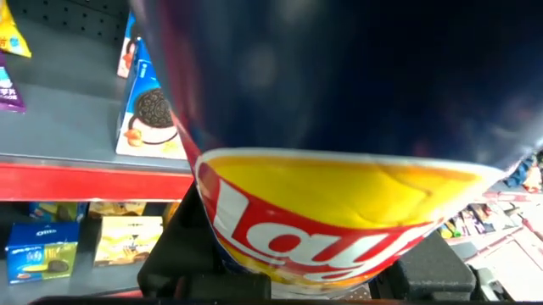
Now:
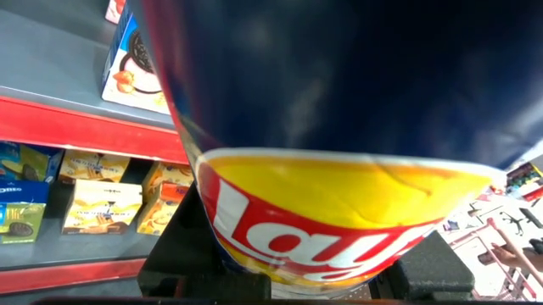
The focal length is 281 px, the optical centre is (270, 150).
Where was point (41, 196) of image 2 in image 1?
[74, 235]
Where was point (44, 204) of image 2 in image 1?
[76, 243]
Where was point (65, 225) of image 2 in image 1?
[96, 259]
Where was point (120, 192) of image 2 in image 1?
[143, 225]
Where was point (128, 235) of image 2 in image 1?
hidden
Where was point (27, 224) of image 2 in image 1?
[63, 261]
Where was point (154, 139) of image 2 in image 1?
[165, 183]
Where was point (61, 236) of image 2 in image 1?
[93, 269]
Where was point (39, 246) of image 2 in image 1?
[74, 279]
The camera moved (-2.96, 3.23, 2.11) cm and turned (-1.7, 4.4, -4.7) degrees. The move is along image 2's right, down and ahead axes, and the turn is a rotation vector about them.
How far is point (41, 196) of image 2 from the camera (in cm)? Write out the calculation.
Match in image 1: (74, 235)
Lens distortion: small
Without the rotation = (74, 235) rotated by (1.7, -4.4, 4.7) degrees = (35, 213)
Disparity in y = 213 - 196 = 17 px
Pixels from centre = 213 - 150 = 63 px
Depth = (focal length · move down - pixels from centre · move ahead) / disparity = (281 · 3.23 - 63 · 2.11) / 17 = (907.63 - 132.93) / 17 = 774.7 / 17 = 45.6 cm
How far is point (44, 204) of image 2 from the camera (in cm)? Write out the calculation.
Match in image 1: (76, 243)
Lens distortion: small
Without the rotation = (76, 243) rotated by (1.7, -4.4, 4.7) degrees = (37, 221)
Disparity in y = 221 - 204 = 17 px
Pixels from centre = 221 - 150 = 71 px
Depth = (focal length · move down - pixels from centre · move ahead) / disparity = (281 · 3.23 - 71 · 2.11) / 17 = (907.63 - 149.81) / 17 = 757.82 / 17 = 44.6 cm
